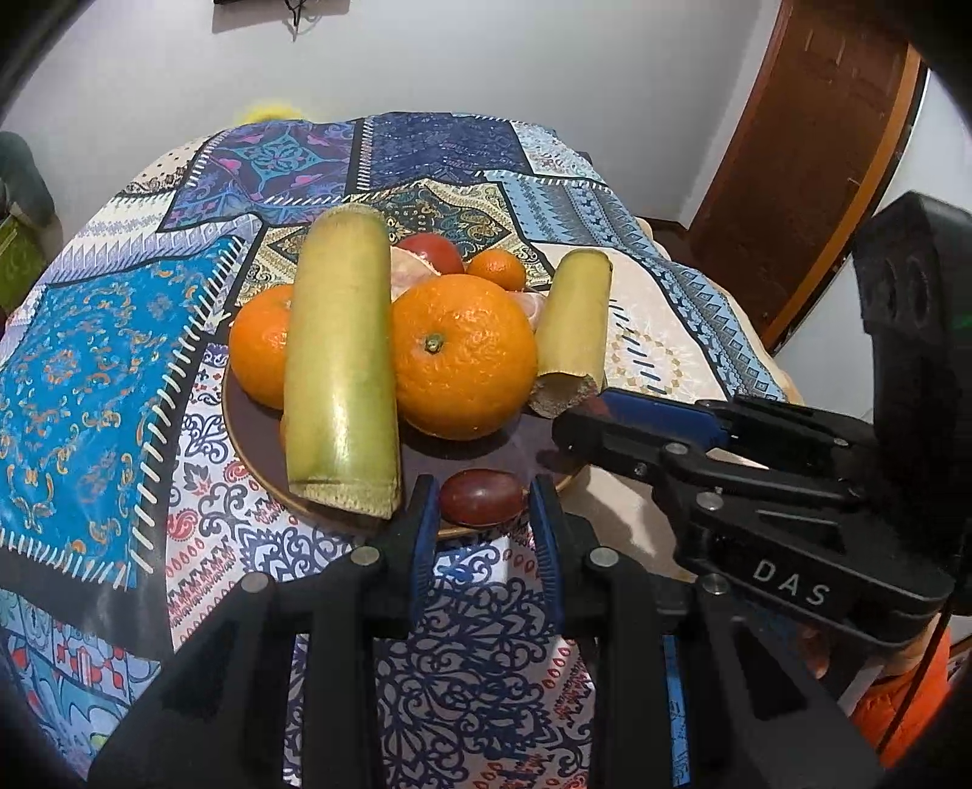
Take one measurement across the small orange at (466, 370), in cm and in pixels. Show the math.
Actual size ≈ 6.3 cm
Edge pixels: (458, 274), (472, 438)
Apparent size = √((472 − 458)² + (438 − 274)²) = 165 px
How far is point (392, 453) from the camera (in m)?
0.104
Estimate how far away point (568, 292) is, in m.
0.189
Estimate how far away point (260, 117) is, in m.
0.735
